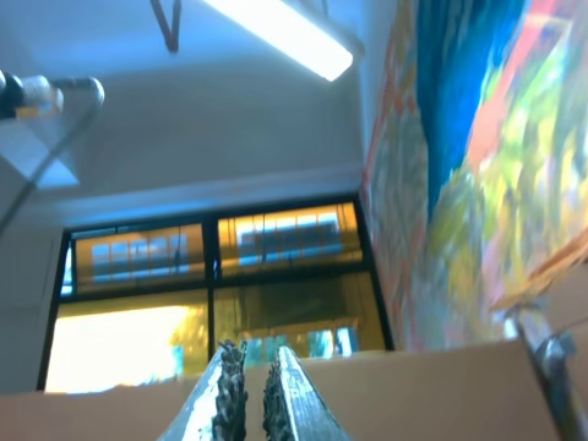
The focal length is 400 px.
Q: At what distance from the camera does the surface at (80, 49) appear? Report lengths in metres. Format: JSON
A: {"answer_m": 2.43}
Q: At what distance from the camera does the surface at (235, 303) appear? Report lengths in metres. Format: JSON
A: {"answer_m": 3.38}
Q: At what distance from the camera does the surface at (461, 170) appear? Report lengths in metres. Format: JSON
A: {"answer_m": 1.42}
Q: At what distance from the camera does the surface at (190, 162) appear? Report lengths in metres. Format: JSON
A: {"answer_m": 3.20}
